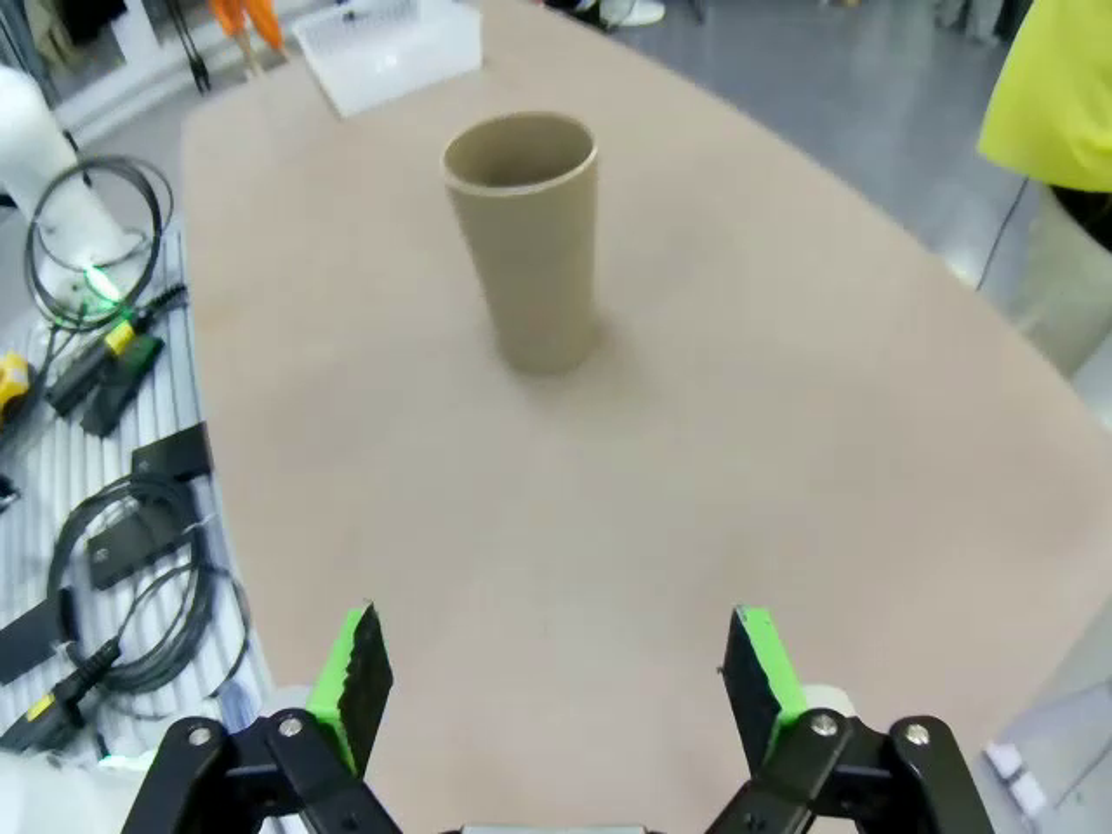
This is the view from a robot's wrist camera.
lens-to-tan cup distance = 14 in
the tan cup aperture needed = 3 in
